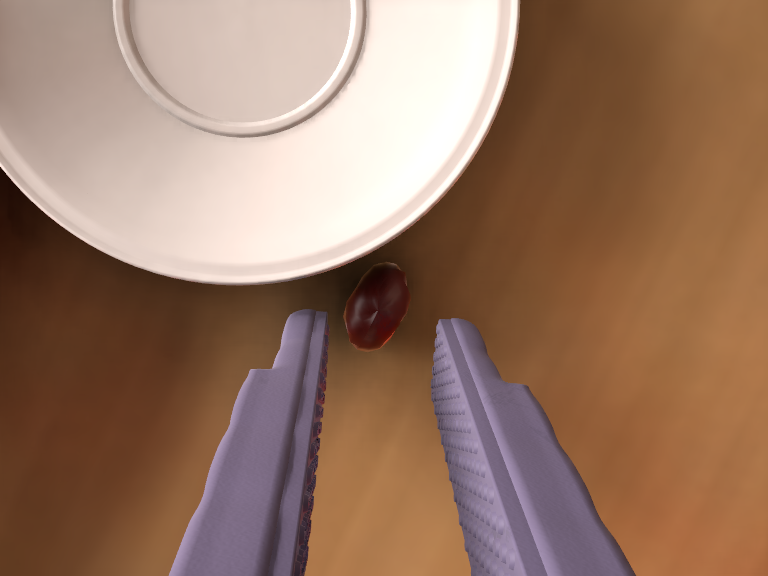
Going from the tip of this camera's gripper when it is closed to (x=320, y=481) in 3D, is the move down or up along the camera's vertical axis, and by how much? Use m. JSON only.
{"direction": "down", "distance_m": 0.044}

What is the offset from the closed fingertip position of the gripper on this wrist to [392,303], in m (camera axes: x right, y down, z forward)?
(0.004, -0.014, 0.006)

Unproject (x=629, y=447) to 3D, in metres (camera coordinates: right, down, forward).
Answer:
(0.082, 0.053, 0.238)

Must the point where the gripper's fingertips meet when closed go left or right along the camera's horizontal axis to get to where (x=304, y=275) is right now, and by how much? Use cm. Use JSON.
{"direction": "left", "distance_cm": 2.0}

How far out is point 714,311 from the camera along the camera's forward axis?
0.775 feet

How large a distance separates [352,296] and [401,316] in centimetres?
1.6

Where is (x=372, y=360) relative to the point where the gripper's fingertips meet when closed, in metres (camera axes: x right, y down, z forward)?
(-0.003, 0.005, 0.024)

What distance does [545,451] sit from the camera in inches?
5.20

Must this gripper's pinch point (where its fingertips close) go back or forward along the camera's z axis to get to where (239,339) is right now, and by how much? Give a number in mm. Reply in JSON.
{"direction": "forward", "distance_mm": 21}

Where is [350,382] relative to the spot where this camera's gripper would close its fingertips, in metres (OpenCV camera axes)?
(-0.010, 0.012, 0.024)

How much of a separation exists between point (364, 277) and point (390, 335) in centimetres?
1.9

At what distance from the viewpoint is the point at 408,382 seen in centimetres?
23.3

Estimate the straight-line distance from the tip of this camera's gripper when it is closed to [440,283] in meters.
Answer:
0.037

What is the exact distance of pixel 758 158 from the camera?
0.233m

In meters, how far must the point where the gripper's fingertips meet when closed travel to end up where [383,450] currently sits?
0.043

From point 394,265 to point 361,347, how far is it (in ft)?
0.089

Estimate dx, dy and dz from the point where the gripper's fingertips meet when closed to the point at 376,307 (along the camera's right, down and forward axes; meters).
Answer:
(-0.001, -0.013, 0.005)

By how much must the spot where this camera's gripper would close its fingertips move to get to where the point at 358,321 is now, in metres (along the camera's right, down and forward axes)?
(-0.007, -0.009, 0.007)

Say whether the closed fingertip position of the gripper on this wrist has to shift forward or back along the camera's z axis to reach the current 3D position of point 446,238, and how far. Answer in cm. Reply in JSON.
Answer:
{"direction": "forward", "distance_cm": 2.2}

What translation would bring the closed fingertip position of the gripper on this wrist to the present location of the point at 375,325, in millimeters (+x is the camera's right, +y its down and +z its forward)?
(-2, -8, 6)
